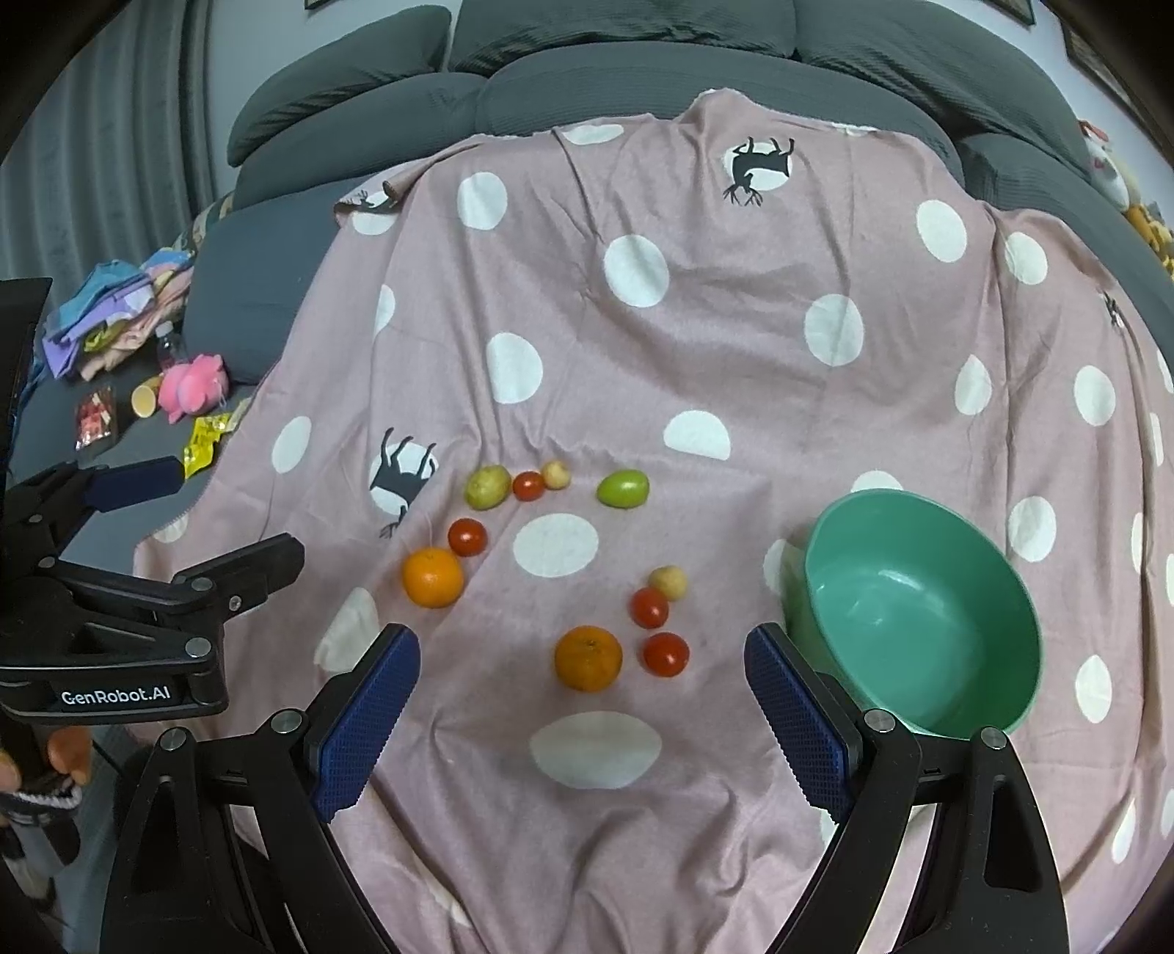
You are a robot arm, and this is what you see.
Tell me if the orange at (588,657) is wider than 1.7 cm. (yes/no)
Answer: yes
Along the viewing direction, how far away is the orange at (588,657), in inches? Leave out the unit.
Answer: 9.9
